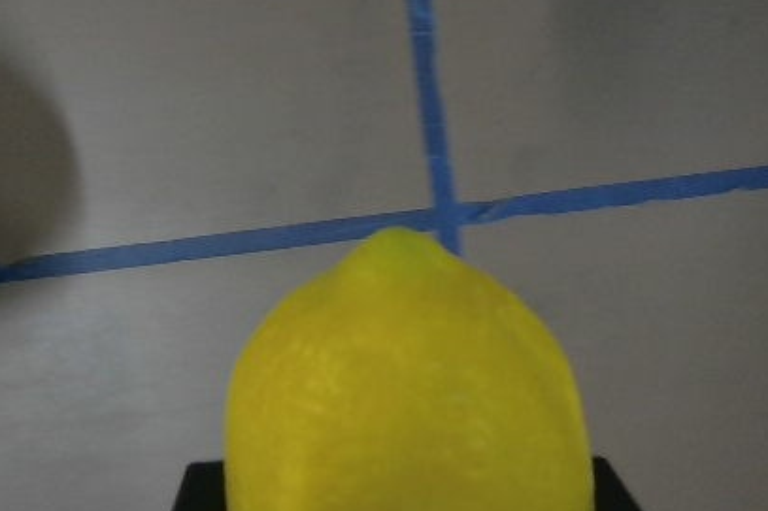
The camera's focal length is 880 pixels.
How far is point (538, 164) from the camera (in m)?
0.364
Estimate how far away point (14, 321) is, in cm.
38.0
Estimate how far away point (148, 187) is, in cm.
36.5
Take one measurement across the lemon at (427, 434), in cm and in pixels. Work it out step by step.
True size: about 5.6 cm
Edge pixels: (227, 434), (585, 434)
Size in the image = 585 - 227 = 358 px
